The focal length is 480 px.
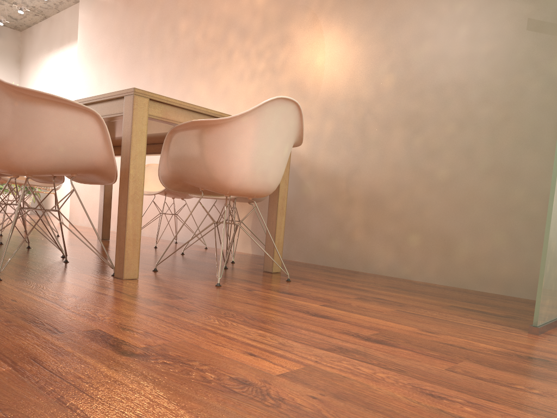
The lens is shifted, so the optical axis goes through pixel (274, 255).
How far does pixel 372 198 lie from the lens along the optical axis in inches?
126

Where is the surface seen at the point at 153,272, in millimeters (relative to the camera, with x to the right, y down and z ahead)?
(-604, 83, 2380)

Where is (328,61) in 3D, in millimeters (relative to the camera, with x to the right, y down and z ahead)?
(387, -1393, 3443)

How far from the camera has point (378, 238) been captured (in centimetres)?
318

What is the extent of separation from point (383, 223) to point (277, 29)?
1.82 m

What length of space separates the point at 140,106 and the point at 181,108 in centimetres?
22

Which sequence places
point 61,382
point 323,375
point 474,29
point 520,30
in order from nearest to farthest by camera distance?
point 61,382
point 323,375
point 520,30
point 474,29

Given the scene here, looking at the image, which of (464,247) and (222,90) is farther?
(222,90)

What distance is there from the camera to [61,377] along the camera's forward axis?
0.88 m

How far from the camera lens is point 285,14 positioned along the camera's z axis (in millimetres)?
3713

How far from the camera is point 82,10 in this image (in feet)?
19.5

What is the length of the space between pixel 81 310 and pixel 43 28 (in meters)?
8.88

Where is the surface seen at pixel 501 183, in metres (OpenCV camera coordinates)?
(1.26, -0.40, 2.66)

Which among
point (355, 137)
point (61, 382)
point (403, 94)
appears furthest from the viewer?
point (355, 137)

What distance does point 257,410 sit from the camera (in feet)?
2.66

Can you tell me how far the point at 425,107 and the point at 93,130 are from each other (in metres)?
1.98

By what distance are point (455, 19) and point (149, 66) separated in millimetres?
3230

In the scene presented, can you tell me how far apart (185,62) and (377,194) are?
8.21 feet

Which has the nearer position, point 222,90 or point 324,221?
point 324,221

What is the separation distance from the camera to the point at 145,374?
37.0 inches

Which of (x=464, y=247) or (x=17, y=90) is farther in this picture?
(x=464, y=247)

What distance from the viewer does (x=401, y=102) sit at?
10.0 ft

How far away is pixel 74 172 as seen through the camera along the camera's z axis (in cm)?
208
